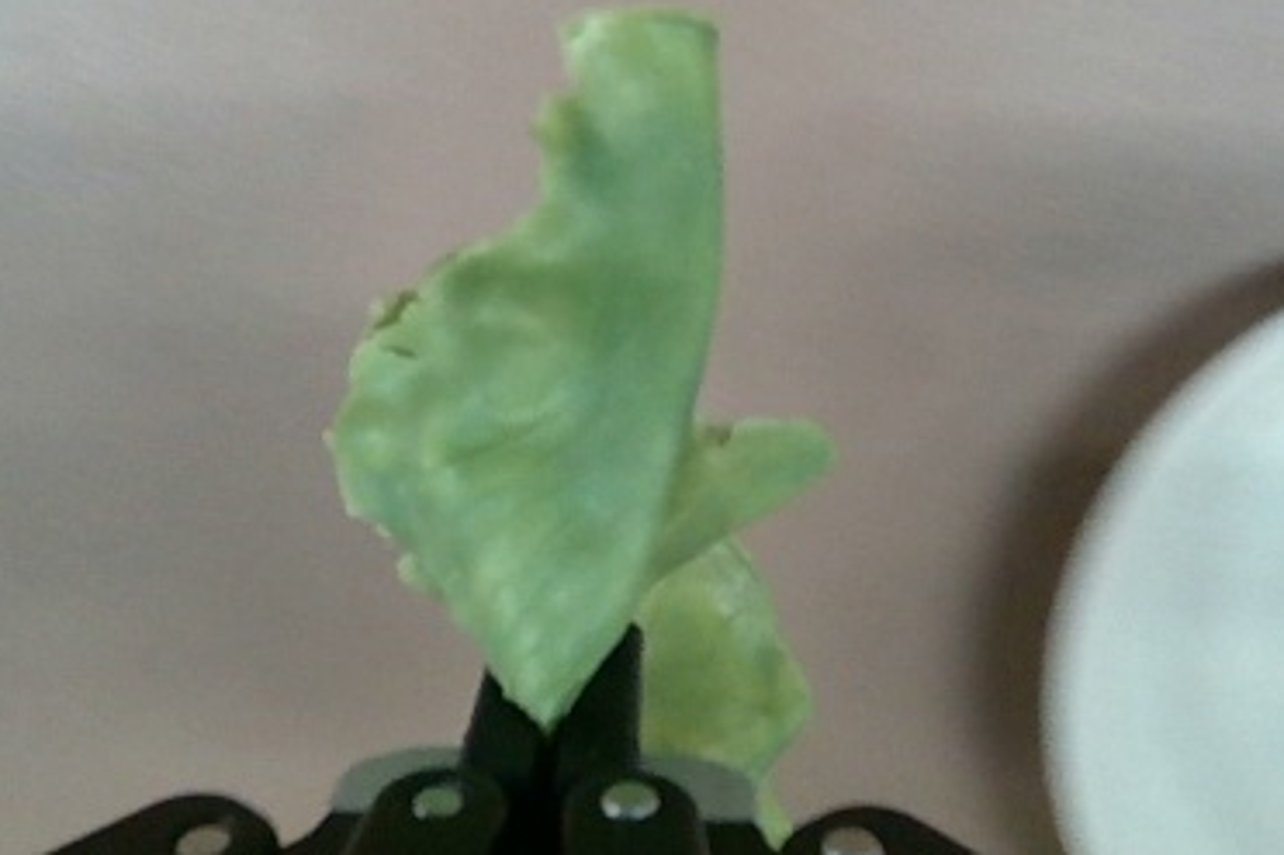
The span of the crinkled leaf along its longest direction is 0.063 m.
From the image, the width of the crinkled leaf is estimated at 0.031 m.
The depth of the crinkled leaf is 0.133 m.
